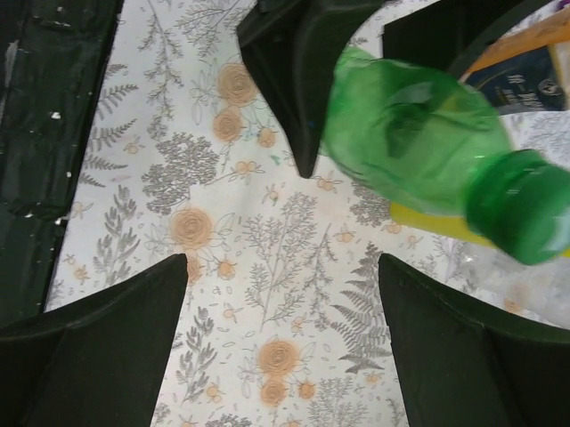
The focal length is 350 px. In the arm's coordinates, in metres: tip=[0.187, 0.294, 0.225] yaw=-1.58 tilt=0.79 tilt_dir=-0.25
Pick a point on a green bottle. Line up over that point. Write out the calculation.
Green bottle: at (412, 132)
Going straight down, the gripper lands at: (235, 214)
Gap right in the picture ≈ 0.044 m
Gap up in the picture ≈ 0.052 m
Picture right, in the arm's axes = (cos(yaw), sin(yaw)) = (cos(-1.58), sin(-1.58)) = (-0.009, -1.000)
Picture up, in the arm's axes = (-sin(yaw), cos(yaw)) = (1.000, -0.009)
Move = gap right × picture right + gap up × picture up = 0.044 × (-0.009, -1.000) + 0.052 × (1.000, -0.009) = (0.052, -0.044) m
New position = tip + move = (0.187, 0.294) + (0.052, -0.044) = (0.239, 0.250) m
Distance to move = √(0.052² + (-0.044)²) = 0.068 m
Lined up already (within 0.02 m)? 0.068 ≥ 0.02, so no
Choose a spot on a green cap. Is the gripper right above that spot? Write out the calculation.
Green cap: at (519, 200)
Going straight down, the gripper lands at: (235, 214)
Gap right in the picture ≈ 0.054 m
Gap up in the picture ≈ 0.029 m
Picture right, in the arm's axes = (cos(yaw), sin(yaw)) = (cos(-1.58), sin(-1.58)) = (-0.009, -1.000)
Picture up, in the arm's axes = (-sin(yaw), cos(yaw)) = (1.000, -0.009)
Move = gap right × picture right + gap up × picture up = 0.054 × (-0.009, -1.000) + 0.029 × (1.000, -0.009) = (0.029, -0.054) m
New position = tip + move = (0.187, 0.294) + (0.029, -0.054) = (0.216, 0.240) m
Distance to move = √(0.029² + (-0.054)²) = 0.061 m
Lined up (within 0.02 m)? 0.061 ≥ 0.02, so no
